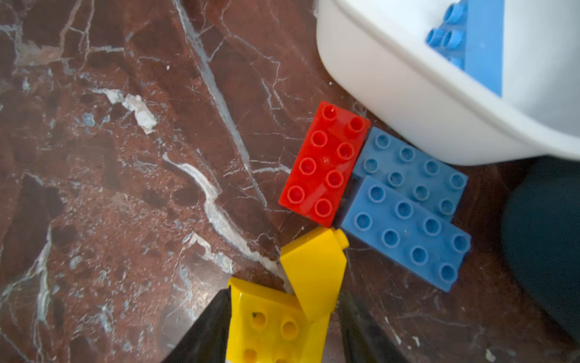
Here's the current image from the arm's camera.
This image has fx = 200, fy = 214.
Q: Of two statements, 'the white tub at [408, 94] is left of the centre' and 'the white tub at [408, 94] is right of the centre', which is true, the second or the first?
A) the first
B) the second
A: B) the second
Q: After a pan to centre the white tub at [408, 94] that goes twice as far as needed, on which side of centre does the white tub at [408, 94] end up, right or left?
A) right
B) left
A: B) left
